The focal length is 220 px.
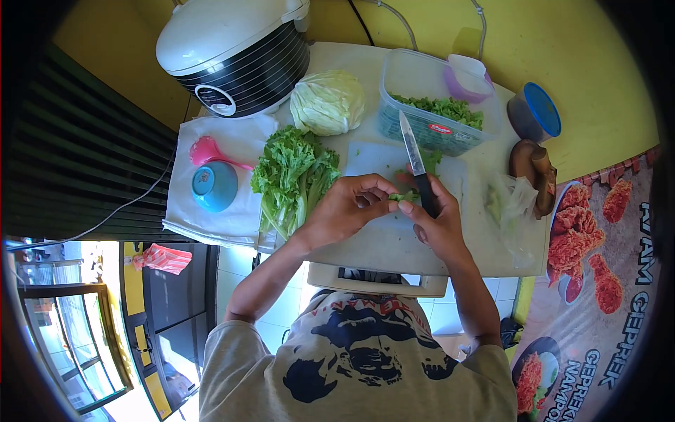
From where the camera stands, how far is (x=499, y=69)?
382mm

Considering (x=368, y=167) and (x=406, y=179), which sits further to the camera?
(x=368, y=167)

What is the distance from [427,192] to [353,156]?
15.2cm

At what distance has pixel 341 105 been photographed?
1.049 ft

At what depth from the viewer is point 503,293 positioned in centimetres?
134.8

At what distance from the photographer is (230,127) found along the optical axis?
0.392 m

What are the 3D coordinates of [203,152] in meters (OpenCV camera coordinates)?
(-0.274, -0.114, 0.375)

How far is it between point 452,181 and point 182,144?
1.894 ft

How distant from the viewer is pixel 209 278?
1.250m

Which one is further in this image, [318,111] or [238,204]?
[238,204]

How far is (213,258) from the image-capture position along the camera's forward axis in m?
1.256

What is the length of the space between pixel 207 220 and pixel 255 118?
0.228 meters

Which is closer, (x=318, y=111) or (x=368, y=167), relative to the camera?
(x=318, y=111)

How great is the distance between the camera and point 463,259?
0.262 meters

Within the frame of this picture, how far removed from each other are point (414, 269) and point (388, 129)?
0.258 m

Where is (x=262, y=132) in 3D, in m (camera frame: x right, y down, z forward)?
(-0.143, -0.146, 0.382)

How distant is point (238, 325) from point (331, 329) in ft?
0.475

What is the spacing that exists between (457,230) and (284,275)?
250 mm

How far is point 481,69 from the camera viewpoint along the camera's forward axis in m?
0.350

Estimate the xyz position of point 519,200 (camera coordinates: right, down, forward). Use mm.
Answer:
(333, -14, 288)

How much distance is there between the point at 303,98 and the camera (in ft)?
1.067
